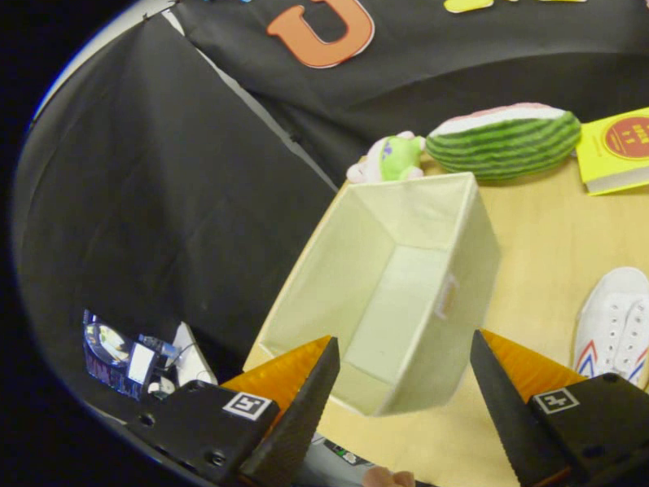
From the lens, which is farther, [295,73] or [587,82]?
[295,73]

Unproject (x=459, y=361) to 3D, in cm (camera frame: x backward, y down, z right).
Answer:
(-23.5, 15.6, 13.8)

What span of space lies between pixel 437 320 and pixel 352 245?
20.4cm

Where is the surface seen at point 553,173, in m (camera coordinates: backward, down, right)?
(-0.308, -0.142, 0.385)

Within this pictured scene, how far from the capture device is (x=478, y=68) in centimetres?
39.6

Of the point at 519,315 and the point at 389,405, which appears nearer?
the point at 389,405

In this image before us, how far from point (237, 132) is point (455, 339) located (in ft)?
3.196

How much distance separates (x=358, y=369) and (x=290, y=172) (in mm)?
872

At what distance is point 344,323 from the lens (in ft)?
1.223

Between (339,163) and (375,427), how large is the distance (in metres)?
0.966

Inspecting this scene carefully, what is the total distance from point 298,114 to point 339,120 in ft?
0.567

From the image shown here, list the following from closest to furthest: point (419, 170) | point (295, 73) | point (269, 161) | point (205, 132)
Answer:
point (419, 170), point (295, 73), point (205, 132), point (269, 161)

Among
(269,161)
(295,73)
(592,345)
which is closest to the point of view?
(592,345)

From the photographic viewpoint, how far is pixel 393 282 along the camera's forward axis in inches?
15.81

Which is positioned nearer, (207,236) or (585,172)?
(585,172)

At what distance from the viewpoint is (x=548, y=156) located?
272 mm

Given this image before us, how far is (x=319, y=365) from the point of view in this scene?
114 millimetres

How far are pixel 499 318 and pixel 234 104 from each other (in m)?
1.060

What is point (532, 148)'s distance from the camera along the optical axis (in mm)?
274

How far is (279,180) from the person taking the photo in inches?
39.05

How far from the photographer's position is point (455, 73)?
17.47 inches

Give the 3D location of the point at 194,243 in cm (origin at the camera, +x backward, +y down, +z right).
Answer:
(-85.3, 0.5, -47.6)

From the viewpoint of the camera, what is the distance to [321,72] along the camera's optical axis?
62.6 cm
